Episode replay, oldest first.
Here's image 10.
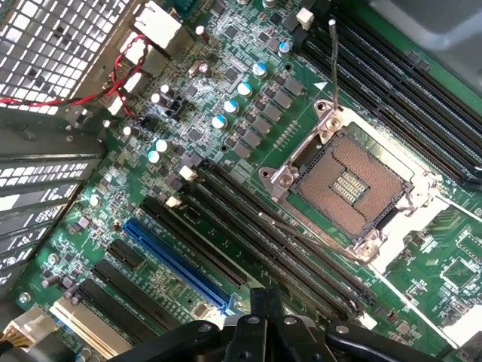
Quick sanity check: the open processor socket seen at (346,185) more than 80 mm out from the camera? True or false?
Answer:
true
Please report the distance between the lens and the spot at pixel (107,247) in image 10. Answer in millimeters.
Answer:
about 208 mm
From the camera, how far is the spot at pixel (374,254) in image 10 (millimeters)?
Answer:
about 194 mm
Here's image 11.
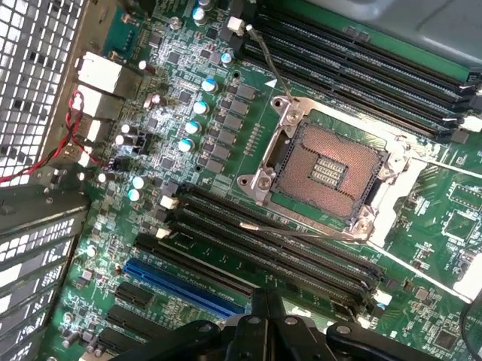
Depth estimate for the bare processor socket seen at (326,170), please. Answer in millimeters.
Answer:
about 195 mm
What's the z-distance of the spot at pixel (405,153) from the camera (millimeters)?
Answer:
about 185 mm
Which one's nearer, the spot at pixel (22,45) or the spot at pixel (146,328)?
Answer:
the spot at pixel (22,45)
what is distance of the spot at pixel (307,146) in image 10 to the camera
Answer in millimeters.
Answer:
about 195 mm
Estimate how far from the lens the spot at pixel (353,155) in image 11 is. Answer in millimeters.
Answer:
about 191 mm
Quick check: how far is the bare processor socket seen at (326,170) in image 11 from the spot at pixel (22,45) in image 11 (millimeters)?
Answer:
about 177 mm
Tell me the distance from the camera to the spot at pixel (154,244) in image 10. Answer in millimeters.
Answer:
about 204 mm
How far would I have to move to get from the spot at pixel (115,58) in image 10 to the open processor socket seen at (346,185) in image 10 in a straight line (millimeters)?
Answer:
about 165 mm
